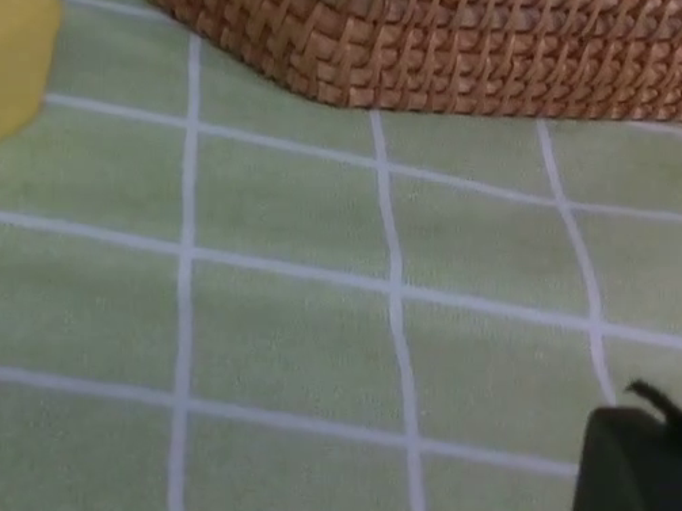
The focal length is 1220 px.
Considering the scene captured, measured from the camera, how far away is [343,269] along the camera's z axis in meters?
0.269

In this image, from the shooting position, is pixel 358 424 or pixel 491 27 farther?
pixel 491 27

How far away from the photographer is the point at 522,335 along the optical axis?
0.279 m

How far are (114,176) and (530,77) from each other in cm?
10.8

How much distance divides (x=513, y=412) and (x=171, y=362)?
74mm

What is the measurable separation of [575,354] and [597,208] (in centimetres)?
5.3

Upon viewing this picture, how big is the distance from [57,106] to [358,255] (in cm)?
7.5

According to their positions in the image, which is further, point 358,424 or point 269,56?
point 269,56

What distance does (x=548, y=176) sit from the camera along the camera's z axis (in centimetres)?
32.0

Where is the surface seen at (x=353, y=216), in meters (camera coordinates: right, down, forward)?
(0.003, -0.009, 0.282)

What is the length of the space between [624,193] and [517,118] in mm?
34

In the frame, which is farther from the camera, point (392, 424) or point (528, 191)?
point (528, 191)

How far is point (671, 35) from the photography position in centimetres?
30.8

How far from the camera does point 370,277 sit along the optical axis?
271 mm

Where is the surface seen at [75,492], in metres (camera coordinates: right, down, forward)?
(-0.045, 0.041, 0.208)

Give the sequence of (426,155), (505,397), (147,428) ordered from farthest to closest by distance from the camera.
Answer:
(426,155) > (505,397) > (147,428)

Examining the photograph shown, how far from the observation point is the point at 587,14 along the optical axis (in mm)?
294

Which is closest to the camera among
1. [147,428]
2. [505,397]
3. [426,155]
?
[147,428]

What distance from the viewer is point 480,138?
31.7 centimetres

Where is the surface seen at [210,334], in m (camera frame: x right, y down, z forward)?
(-0.026, 0.016, 0.242)

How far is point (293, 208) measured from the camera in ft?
0.902

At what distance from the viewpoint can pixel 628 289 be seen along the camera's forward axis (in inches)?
11.98

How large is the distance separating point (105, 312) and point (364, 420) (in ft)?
0.181
